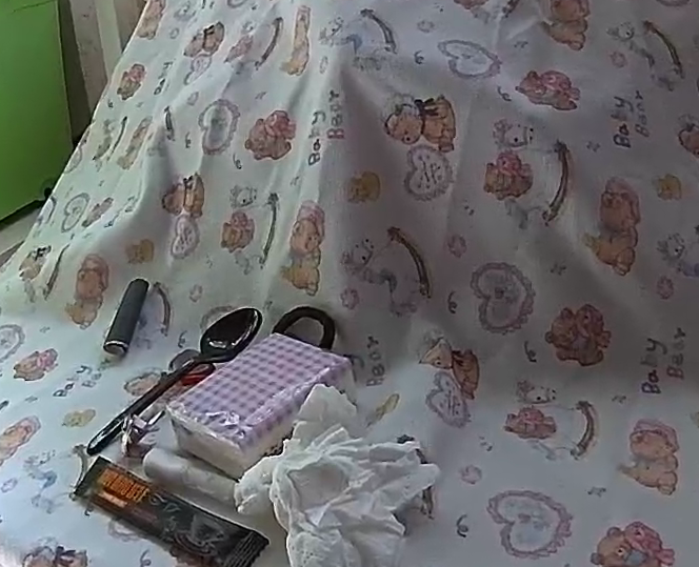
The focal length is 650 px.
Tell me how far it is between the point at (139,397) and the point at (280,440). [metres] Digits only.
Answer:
0.108
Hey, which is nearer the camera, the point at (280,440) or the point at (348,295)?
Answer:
point at (280,440)
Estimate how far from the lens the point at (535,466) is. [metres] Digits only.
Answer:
0.259
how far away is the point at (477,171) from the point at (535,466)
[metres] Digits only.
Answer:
0.149
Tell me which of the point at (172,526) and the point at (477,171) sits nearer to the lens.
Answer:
point at (172,526)
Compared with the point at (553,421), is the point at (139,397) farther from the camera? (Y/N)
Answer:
Y.
